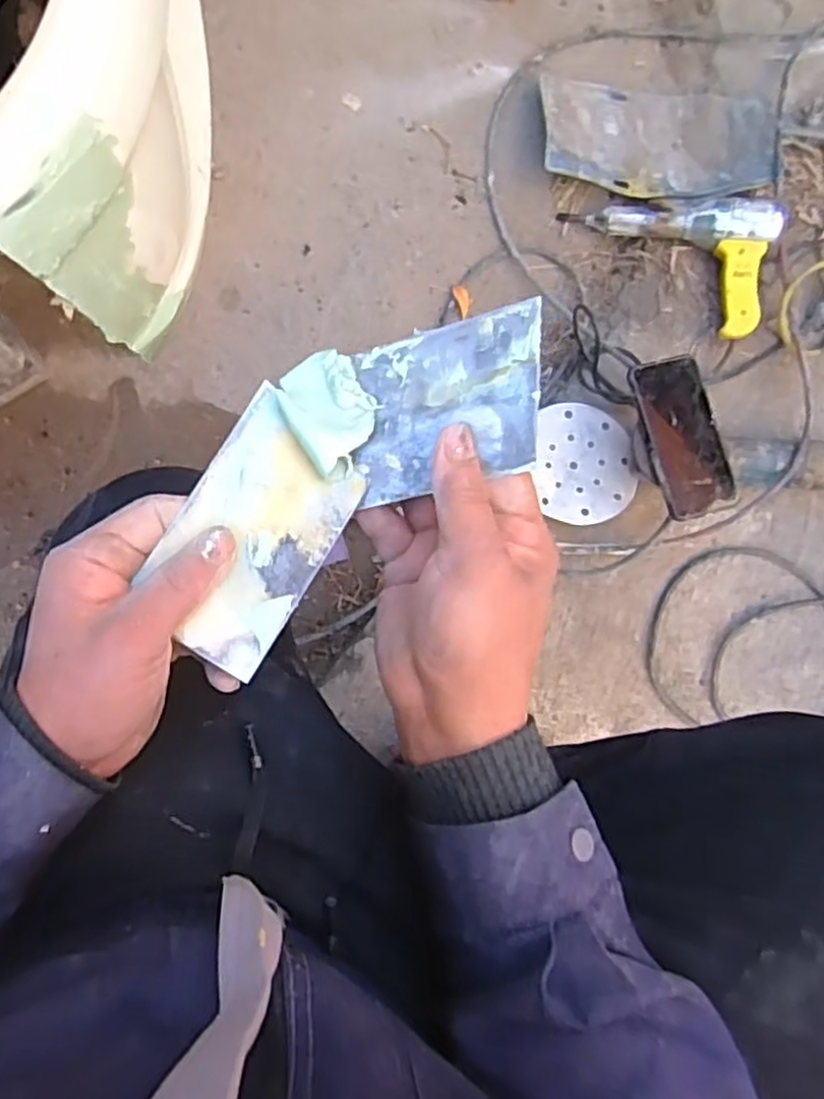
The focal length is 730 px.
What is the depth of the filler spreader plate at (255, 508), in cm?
36.3
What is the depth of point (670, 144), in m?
0.866
